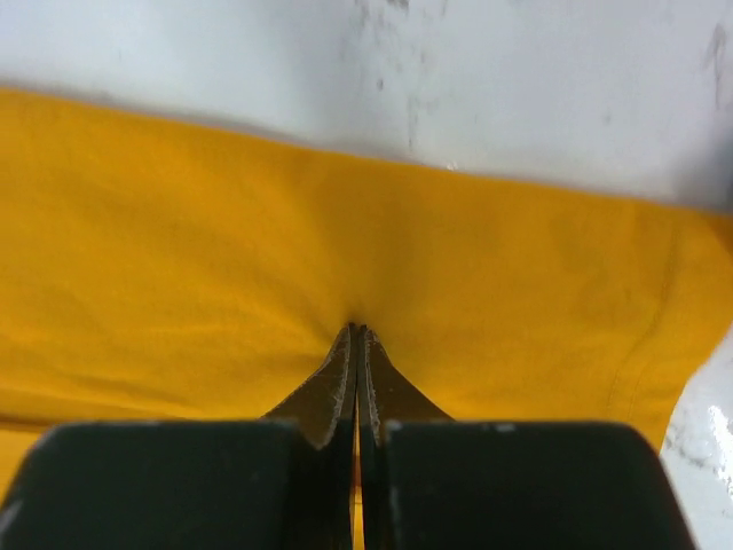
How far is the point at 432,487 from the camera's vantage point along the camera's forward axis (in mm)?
31

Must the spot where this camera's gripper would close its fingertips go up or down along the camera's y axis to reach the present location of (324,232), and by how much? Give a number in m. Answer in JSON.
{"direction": "up", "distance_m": 0.034}

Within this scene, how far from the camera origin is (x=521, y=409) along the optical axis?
0.155 meters

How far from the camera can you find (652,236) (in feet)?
0.449

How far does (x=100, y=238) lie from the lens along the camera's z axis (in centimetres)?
14.1

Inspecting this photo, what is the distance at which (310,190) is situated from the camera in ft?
0.443

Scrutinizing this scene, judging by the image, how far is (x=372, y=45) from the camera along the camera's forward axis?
12.5cm

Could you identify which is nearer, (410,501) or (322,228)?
(410,501)

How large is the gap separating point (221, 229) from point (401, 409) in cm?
8.6

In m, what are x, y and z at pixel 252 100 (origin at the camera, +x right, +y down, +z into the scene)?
(-0.033, -0.052, 0.131)

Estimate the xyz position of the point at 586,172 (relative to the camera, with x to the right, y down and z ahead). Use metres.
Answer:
(0.067, -0.031, 0.134)

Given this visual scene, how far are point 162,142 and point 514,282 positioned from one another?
0.116 meters

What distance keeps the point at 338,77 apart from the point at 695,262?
4.83 inches

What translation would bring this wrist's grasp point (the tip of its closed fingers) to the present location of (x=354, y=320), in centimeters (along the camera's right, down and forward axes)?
(-0.1, -0.6, -0.4)

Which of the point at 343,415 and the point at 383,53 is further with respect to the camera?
the point at 383,53

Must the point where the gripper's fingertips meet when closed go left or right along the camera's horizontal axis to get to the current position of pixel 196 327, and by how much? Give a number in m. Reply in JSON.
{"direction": "left", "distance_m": 0.054}

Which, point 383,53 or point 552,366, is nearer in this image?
point 383,53

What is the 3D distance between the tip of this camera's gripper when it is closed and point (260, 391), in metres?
0.040

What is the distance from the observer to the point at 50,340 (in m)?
0.150

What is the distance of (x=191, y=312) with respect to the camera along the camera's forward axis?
148mm

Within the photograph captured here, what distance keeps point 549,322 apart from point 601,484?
0.121m

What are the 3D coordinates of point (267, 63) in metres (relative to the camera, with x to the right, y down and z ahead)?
(-0.028, -0.061, 0.127)

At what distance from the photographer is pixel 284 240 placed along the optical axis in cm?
13.9

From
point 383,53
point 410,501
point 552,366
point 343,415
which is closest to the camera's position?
point 410,501

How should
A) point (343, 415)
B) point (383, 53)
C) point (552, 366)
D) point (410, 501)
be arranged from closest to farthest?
point (410, 501) → point (343, 415) → point (383, 53) → point (552, 366)

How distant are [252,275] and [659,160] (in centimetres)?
12.9

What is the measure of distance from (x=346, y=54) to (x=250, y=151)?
0.129 feet
